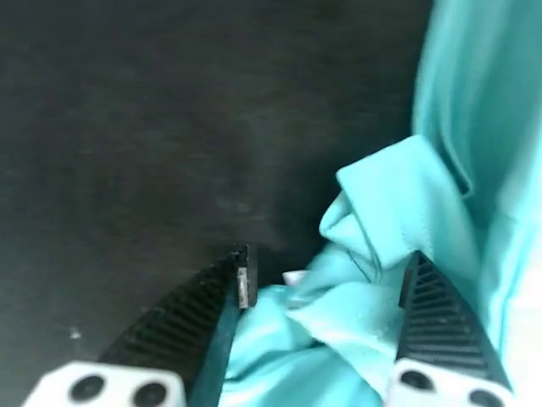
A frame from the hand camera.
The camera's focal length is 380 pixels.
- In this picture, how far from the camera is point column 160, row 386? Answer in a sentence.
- Its depth is about 74 mm.
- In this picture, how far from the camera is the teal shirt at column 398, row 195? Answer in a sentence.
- Its depth is about 125 mm.
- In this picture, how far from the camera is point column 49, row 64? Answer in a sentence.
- Its depth is about 134 mm.
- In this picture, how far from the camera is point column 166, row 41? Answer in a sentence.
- Its depth is about 129 mm.
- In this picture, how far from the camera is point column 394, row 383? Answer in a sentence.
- Its depth is about 74 mm.
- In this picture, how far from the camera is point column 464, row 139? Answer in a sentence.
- Its depth is about 125 mm.
